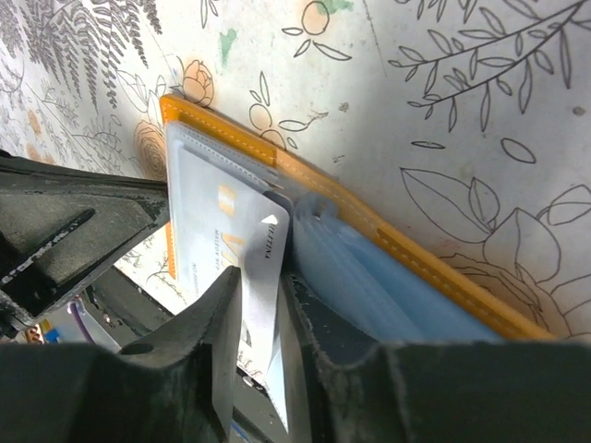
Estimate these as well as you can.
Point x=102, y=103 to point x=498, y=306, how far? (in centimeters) 19.6 cm
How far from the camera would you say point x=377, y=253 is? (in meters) 0.108 m
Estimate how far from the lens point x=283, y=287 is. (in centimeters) 11.9 cm
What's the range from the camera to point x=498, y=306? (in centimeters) 9.8 cm
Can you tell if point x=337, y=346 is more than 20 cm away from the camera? No
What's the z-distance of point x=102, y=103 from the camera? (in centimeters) 19.8 cm
